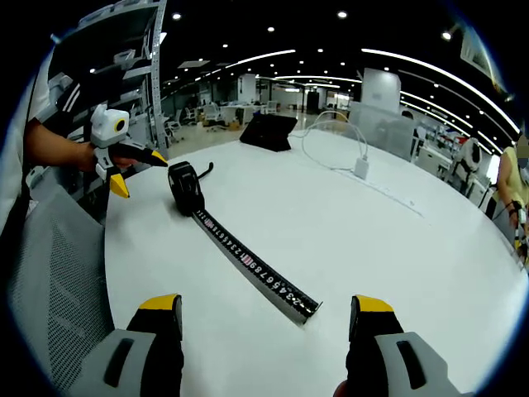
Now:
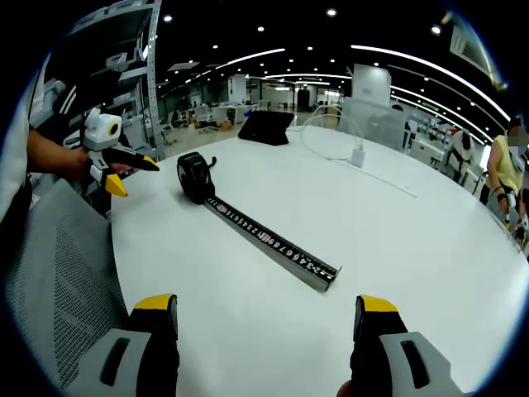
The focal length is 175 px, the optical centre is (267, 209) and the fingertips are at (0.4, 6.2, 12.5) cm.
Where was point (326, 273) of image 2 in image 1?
[305, 306]
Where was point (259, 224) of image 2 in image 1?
[242, 245]
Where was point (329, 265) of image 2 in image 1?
[310, 298]
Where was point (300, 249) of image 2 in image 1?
[281, 277]
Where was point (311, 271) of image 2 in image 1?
[289, 303]
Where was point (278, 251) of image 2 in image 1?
[259, 278]
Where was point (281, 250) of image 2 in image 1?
[262, 276]
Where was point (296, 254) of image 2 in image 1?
[277, 282]
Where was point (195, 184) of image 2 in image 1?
[184, 196]
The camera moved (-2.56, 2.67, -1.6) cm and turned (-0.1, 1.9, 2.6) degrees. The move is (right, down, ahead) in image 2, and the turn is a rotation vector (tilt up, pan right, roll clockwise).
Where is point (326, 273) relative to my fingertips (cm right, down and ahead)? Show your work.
Same point in image 1: (305, 306)
Lens distortion: too large to triangulate
Estimated depth: about 17.2 cm
Right of the camera: about 6.3 cm
Down from the camera: about 6.8 cm
From the fingertips = (right, down, depth) - fingertips = (6.3, 6.8, 17.2) - (0.4, 6.2, 12.5) = (5.9, 0.6, 4.7) cm
Between the fingers? no
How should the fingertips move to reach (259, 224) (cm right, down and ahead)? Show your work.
Same point in image 1: (242, 245)
Lens distortion: small
Corrected for the turn = (242, 245) rotated by (0.1, -1.9, -2.6) degrees = (238, 246)
Disparity in y = 246 - 224 = 22 px
Pixels from centre = 246 - 209 = 37 px
Depth = (focal length * move down - pixels from centre * move ahead) / disparity = (175 * 2.67 - 37 * (-1.6)) / 22 = (467.25 - (-59.2)) / 22 = 526.45 / 22 = 23.9 cm
Right of the camera = (x - centre x) * depth / focal length = (259 - 267) * 23.9 / 175 = -1.1 cm
Down from the camera = (y - centre y) * depth / focal length = (224 - 209) * 23.9 / 175 = 2.0 cm
From the fingertips = (right, down, depth) - fingertips = (-1.1, 2.0, 23.9) - (0.4, 6.2, 12.5) = (-1.5, -4.2, 11.4) cm
Between the fingers? no
